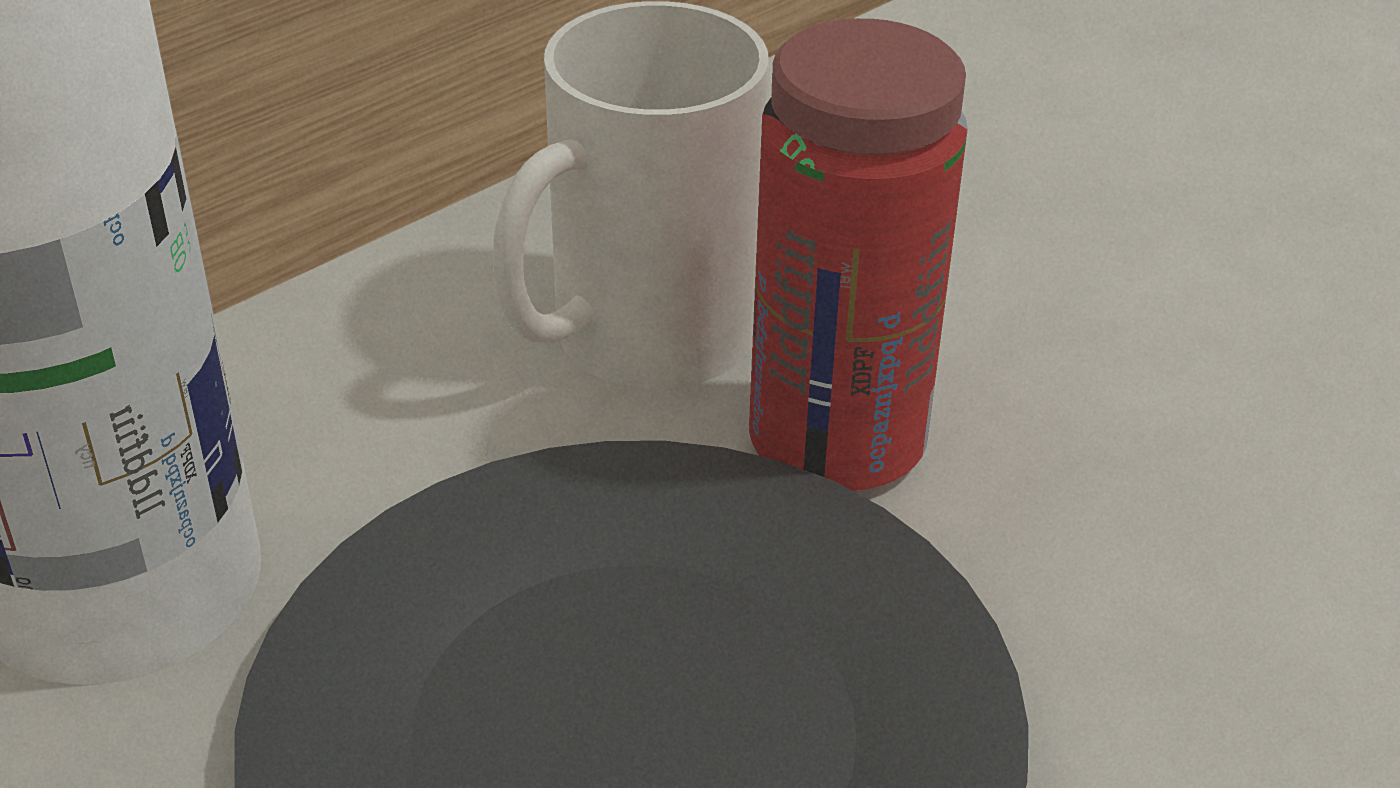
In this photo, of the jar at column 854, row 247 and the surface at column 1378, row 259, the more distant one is the surface at column 1378, row 259.
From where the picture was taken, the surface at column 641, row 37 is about 24.6in away.
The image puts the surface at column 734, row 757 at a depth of 20.0in.
